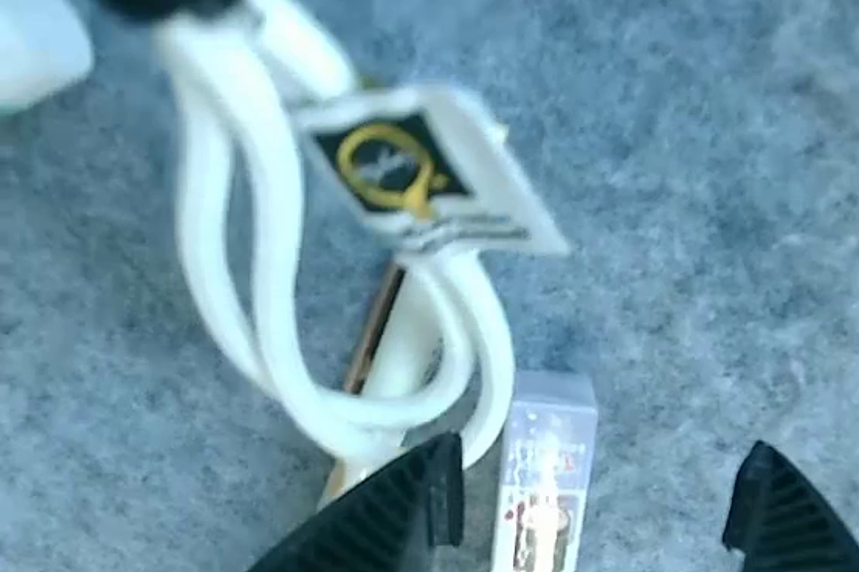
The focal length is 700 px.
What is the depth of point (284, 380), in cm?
11.0
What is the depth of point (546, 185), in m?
0.125
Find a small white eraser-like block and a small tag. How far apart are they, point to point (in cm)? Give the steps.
Small white eraser-like block: at (549, 434), depth ≈ 12.6 cm
Small tag: at (425, 168), depth ≈ 8.3 cm
Offset in the image plane ≈ 4.2 cm
Depth offset = 12.6 - 8.3 = 4.3 cm
Distance = sqrt(offset in the image plane^2 + depth offset^2) = sqrt(4.2^2 + 4.3^2) = 6.0 cm
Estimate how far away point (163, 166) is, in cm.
12.4
